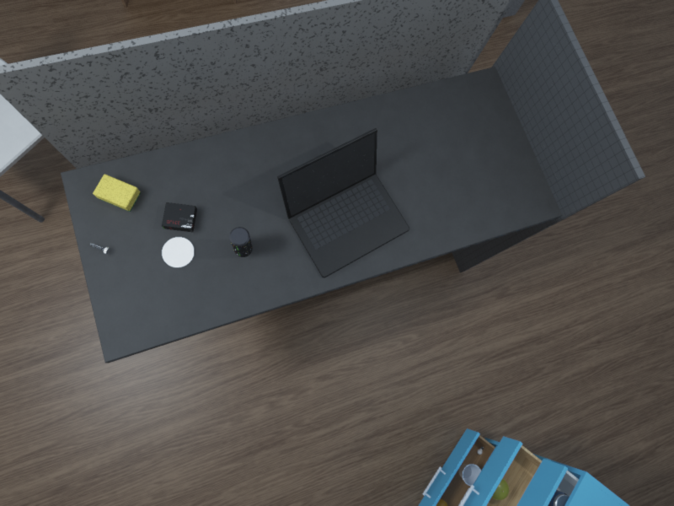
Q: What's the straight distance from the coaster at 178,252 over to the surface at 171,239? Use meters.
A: 0.04
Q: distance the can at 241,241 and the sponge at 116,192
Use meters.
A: 0.40
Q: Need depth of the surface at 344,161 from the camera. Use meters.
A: 1.31
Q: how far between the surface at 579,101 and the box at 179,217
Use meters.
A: 1.17
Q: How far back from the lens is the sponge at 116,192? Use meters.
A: 1.31
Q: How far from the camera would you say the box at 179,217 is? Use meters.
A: 1.32
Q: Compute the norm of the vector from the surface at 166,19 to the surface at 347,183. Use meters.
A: 1.80
